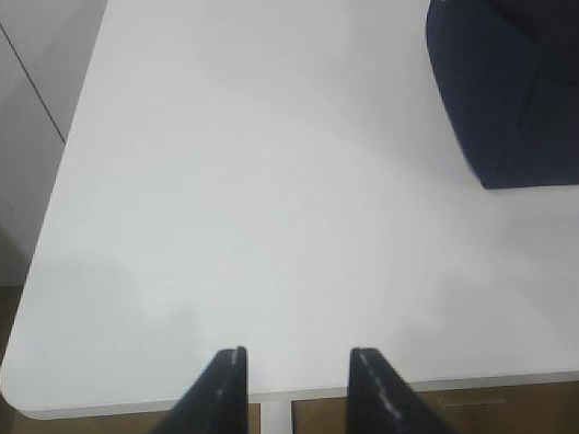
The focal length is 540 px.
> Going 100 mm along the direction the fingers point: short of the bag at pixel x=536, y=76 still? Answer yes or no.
Yes
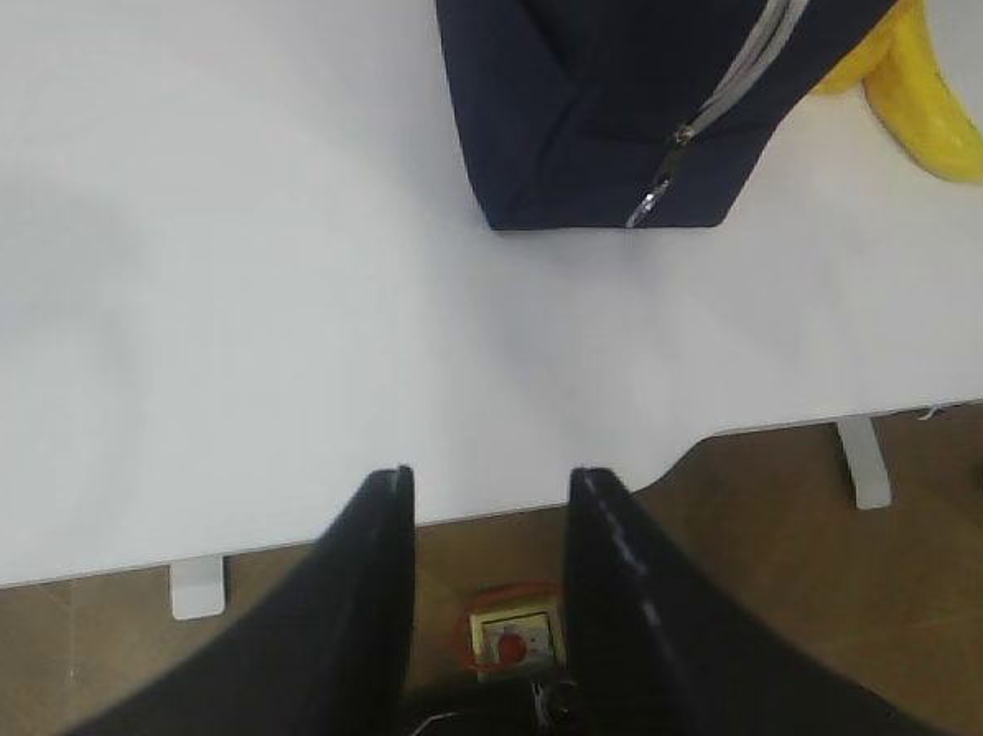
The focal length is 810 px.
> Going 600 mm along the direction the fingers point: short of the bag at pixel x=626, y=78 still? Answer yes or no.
No
